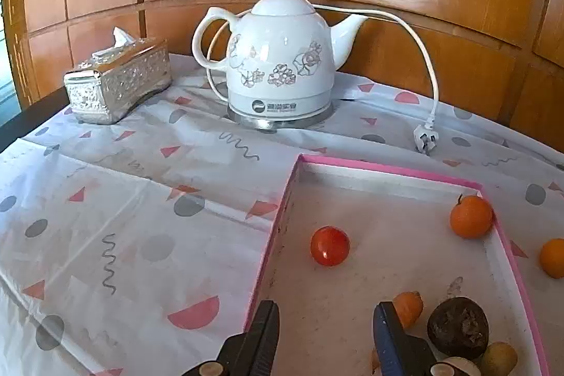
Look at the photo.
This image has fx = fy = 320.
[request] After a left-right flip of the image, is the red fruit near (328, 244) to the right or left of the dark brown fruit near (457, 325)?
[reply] right
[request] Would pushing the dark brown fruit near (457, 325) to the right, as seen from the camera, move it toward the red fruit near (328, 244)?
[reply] no
